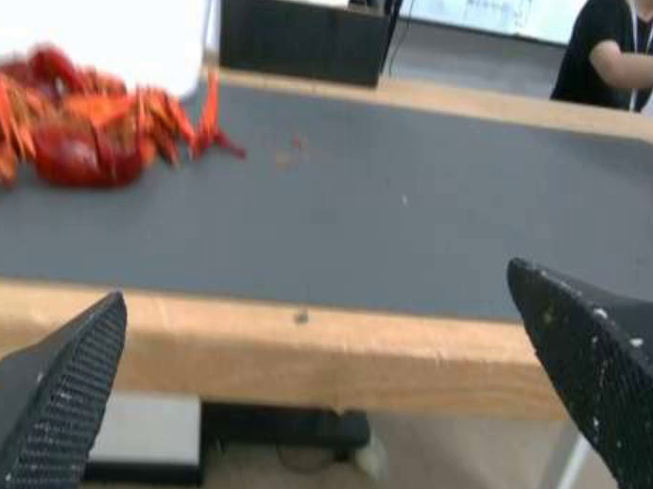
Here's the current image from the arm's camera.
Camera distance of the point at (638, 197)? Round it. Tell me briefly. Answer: Looks like 41 cm.
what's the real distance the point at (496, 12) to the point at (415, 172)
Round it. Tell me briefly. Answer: Roughly 279 cm in a straight line.
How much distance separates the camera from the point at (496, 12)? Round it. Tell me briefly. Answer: Somewhere near 281 cm.
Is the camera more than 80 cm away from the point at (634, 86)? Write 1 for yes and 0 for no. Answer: 1
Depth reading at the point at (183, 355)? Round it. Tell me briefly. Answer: Depth: 16 cm.
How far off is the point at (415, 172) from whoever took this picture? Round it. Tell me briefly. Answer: It's roughly 35 cm from the lens.
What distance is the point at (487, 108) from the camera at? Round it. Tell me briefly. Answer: About 68 cm from the camera.
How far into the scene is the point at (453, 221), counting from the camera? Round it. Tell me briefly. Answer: Approximately 29 cm.
